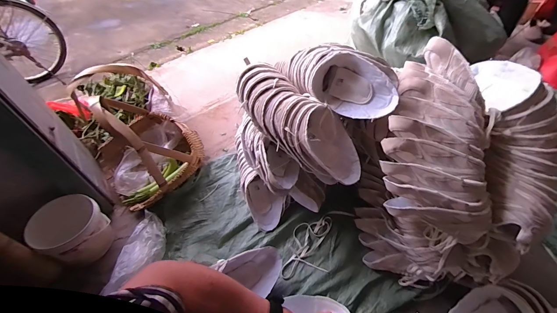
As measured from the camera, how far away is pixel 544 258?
945 millimetres

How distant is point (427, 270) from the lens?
72.3cm

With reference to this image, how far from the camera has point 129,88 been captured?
51.38 inches

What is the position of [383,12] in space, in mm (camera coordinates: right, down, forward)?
(512, -705, 1284)

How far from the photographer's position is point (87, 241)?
2.830 ft

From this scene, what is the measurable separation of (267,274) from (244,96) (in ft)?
1.846

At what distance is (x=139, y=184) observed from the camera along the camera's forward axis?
1.131m

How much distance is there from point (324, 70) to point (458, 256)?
2.005 ft

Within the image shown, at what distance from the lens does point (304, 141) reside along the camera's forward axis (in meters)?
0.672

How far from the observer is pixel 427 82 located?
0.645 metres

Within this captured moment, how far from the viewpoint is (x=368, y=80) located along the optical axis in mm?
691

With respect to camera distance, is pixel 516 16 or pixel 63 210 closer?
pixel 63 210

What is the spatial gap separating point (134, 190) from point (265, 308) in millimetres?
939

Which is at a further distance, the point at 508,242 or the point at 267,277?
the point at 267,277

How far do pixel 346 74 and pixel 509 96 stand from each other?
410 millimetres

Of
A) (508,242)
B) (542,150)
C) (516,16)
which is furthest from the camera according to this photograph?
(516,16)

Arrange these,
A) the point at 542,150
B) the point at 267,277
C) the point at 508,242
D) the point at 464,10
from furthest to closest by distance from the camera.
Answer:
the point at 464,10 > the point at 267,277 > the point at 508,242 > the point at 542,150

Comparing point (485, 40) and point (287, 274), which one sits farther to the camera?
point (485, 40)

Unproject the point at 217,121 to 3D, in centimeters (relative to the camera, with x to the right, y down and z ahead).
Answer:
(-35.3, -20.1, 151.7)

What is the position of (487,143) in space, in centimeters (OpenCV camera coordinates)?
(49.2, -3.1, 62.1)

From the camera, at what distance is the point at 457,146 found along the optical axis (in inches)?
23.17

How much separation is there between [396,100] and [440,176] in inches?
8.28

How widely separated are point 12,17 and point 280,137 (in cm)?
208.2
